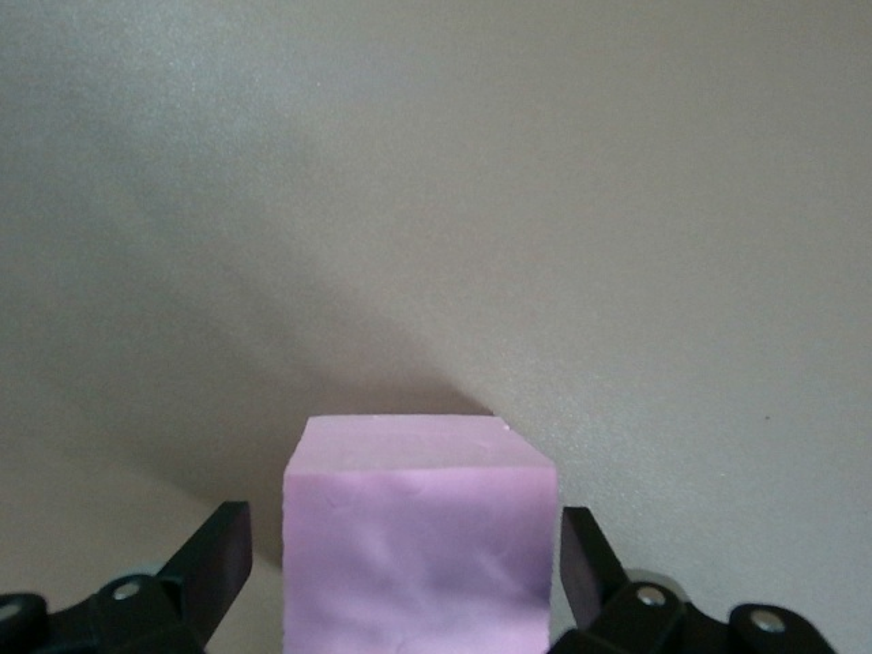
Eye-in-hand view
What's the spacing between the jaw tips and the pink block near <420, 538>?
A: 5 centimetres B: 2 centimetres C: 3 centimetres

A

